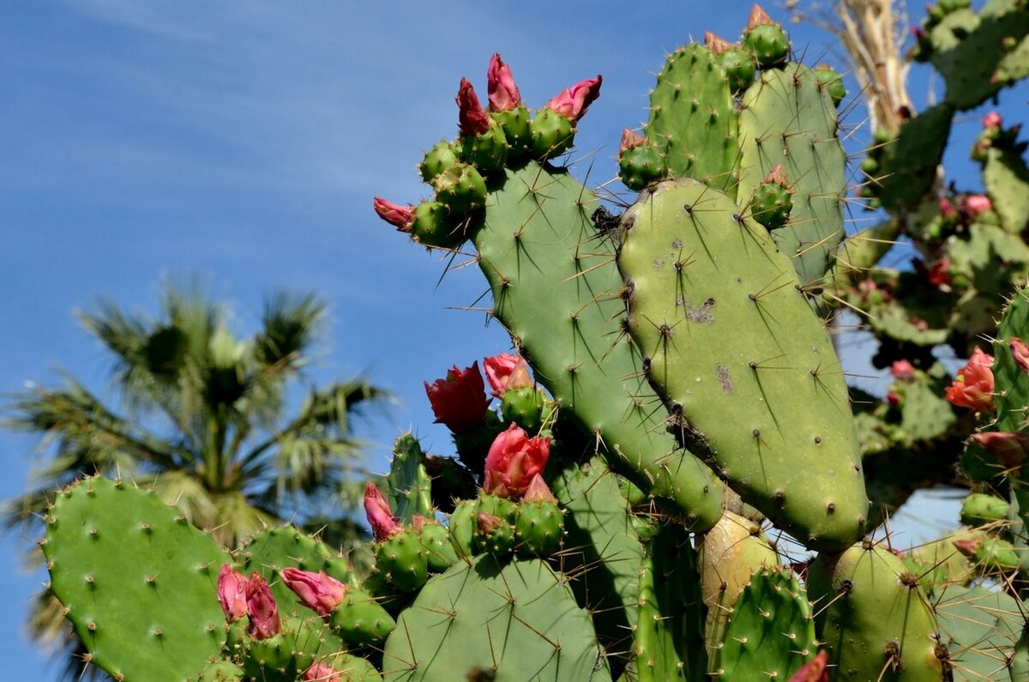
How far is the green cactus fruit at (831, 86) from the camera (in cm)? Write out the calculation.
Opposite edges: (817, 66), (840, 103)
True size ≈ 10.4 cm
Size in the image = sqrt((840 - 817)^2 + (103 - 66)^2) = 44 px
Focal length ≈ 1170 px
Depth = focal length * true size / size in the image = 1170 * 10.4 / 44 = 276.5 cm
